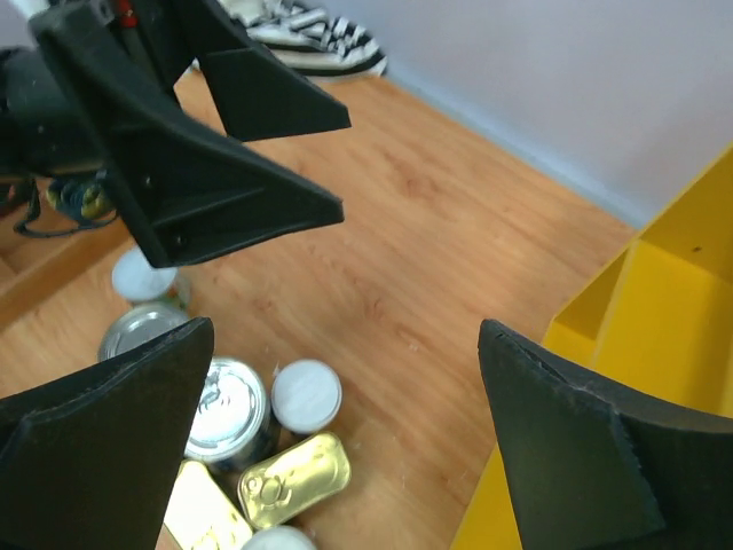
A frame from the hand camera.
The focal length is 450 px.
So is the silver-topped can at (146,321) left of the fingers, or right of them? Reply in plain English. From what I can see, left.
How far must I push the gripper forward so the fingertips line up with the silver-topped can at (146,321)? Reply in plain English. 14.8 centimetres.
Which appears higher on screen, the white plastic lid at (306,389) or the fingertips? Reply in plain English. The fingertips are higher in the image.
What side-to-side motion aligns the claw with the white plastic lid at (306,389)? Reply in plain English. Maybe 4.8 centimetres to the left.
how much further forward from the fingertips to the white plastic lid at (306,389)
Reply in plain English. 10.7 centimetres.
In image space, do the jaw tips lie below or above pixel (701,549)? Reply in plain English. The jaw tips appear above pixel (701,549) in the shot.
